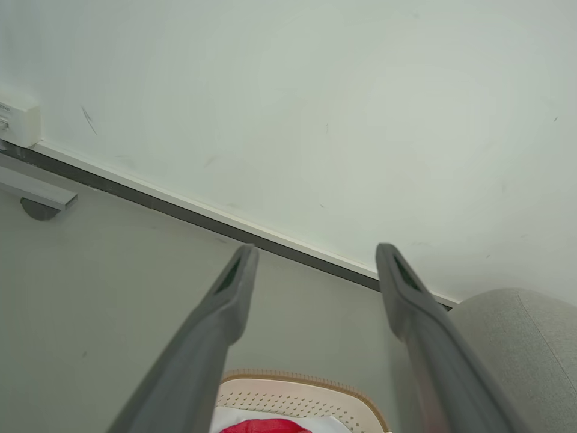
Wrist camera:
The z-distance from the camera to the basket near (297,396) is 44.2 cm.
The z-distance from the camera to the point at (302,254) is 81.4 cm.
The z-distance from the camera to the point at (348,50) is 53.2 cm.
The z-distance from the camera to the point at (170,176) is 71.9 cm.
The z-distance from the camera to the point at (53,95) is 63.5 cm.
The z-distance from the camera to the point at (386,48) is 52.1 cm.
